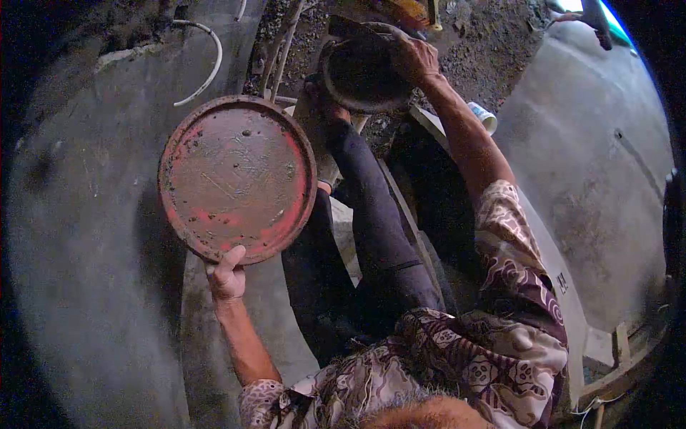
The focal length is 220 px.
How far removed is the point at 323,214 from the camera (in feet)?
1.726

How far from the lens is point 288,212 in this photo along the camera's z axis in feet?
1.370

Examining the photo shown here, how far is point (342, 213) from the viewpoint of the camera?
0.494m

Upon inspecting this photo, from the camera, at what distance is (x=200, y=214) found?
29.9 cm

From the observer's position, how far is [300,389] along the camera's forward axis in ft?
0.766

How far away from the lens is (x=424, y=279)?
16.13 inches

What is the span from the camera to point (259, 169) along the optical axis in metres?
0.374
